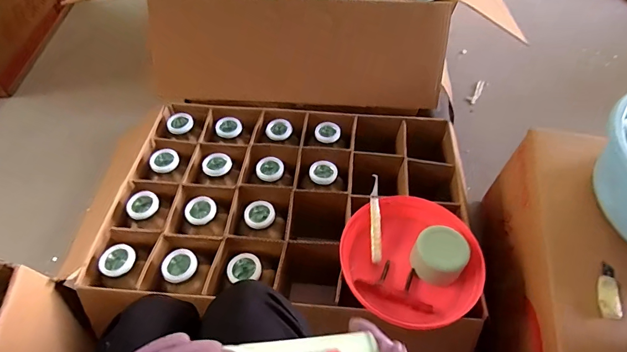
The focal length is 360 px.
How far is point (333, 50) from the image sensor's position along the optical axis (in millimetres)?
895

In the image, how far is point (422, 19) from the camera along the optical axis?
31.62 inches

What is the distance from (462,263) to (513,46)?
44.23 inches

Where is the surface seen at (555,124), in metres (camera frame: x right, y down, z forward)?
(0.891, -0.188, 1.340)

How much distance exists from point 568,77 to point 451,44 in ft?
1.543

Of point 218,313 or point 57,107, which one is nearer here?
point 218,313

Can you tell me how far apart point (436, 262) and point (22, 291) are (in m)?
0.624

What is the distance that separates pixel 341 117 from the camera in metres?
0.859

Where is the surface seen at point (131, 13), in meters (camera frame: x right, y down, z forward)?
(-0.646, -0.579, 1.292)

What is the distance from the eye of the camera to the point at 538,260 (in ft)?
1.981

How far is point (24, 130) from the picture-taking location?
106.8cm

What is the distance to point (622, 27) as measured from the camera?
5.882 ft

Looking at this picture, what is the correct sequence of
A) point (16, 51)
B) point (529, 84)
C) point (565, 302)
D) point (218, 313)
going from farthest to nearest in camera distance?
point (529, 84), point (16, 51), point (565, 302), point (218, 313)

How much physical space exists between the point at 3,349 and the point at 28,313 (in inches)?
2.11

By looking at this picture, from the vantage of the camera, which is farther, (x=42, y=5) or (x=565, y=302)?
(x=42, y=5)

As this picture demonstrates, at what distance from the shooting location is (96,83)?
1244mm

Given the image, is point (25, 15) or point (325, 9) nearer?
point (325, 9)

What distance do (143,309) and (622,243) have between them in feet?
2.314

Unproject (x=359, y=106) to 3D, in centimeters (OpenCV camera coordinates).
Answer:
(11.6, -17.6, 92.1)

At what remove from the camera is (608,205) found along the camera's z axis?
0.586 metres

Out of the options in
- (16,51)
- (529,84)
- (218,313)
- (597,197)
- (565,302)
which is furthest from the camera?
(529,84)

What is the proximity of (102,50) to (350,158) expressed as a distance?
102.5 cm

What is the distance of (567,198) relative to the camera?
63.5cm
